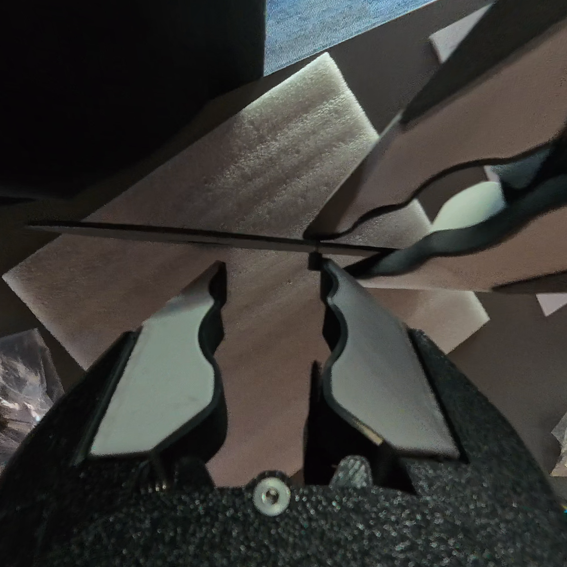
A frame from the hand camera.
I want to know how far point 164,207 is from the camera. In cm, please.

I'd estimate 25.2 centimeters.

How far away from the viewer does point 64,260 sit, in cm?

It's 24.0 centimeters away.

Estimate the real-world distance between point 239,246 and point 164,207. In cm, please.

Somewhere around 14.0 centimeters.

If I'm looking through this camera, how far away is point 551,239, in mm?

The depth is 101 millimeters.

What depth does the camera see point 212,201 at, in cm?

That's 25.8 centimeters.

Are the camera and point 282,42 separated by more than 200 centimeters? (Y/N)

N

